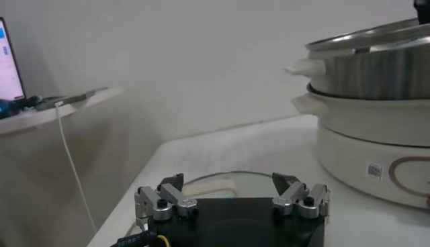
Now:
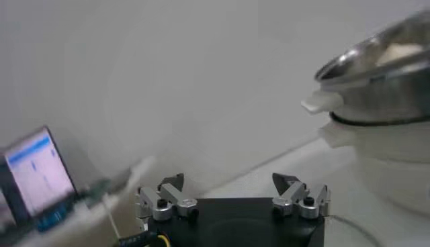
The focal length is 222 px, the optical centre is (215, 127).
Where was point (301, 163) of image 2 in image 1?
[264, 134]
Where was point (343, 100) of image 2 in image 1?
[326, 69]
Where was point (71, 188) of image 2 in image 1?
[20, 94]
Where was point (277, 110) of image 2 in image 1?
[258, 80]
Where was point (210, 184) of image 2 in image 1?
[172, 134]
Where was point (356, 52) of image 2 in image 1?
[350, 38]
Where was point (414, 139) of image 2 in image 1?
[373, 117]
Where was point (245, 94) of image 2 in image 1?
[232, 55]
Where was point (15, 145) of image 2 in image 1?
out of view
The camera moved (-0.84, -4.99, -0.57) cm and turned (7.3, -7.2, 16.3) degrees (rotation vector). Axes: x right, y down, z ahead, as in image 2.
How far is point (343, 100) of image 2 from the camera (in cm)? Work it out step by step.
Same point in image 1: (326, 69)
Lens distortion: small
With the camera's turn undone = (326, 69) rotated by (-7.3, 7.2, -16.3) degrees = (340, 62)
Disparity in y = 62 - 100 = -38 px
Pixels from centre = 62 - 127 = -65 px
Depth = (focal length * move down - pixels from centre * move ahead) / disparity = (222 * (-4.99) - (-65) * (-0.57)) / (-38) = (-1107.78 - 37.05) / (-38) = -1144.83 / (-38) = 30.1 cm
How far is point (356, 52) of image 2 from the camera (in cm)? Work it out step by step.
Same point in image 1: (350, 38)
Lens distortion: small
With the camera's turn undone = (350, 38) rotated by (-7.3, 7.2, -16.3) degrees = (354, 25)
Disparity in y = 25 - 52 = -27 px
Pixels from centre = 25 - 127 = -102 px
Depth = (focal length * move down - pixels from centre * move ahead) / disparity = (222 * (-4.99) - (-102) * (-0.57)) / (-27) = (-1107.78 - 58.14) / (-27) = -1165.92 / (-27) = 43.2 cm
